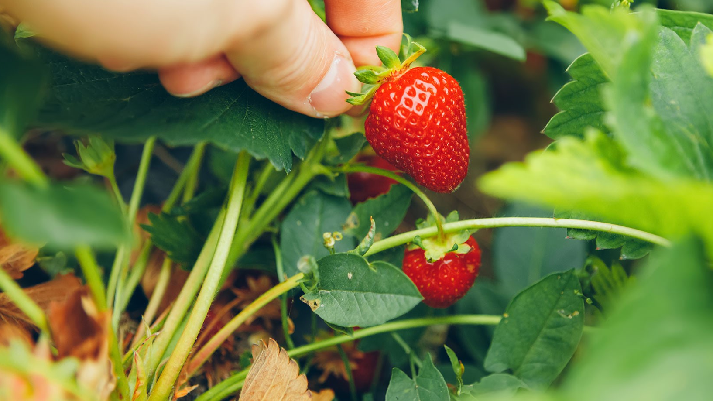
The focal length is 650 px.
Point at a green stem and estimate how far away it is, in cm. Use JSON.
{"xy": [515, 222], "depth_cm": 18.2}
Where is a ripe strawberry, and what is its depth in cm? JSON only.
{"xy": [416, 119], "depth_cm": 18.8}
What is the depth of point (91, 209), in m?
0.120
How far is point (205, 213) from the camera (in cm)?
22.6
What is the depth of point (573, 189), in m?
0.123
